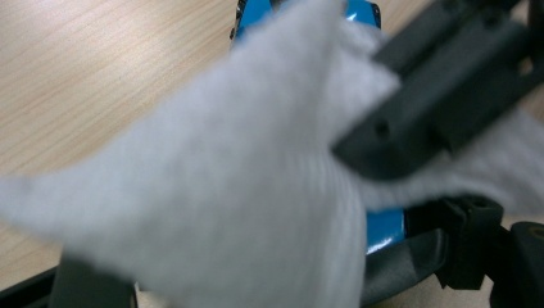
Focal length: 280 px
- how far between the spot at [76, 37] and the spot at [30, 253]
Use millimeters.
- 119 millimeters
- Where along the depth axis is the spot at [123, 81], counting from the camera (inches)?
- 5.4 inches
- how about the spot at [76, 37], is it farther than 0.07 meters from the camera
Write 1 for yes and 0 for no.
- 1
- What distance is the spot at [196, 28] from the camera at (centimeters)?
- 15.9 centimeters
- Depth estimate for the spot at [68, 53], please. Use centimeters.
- 14.8 centimeters
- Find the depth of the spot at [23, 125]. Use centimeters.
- 12.4 centimeters
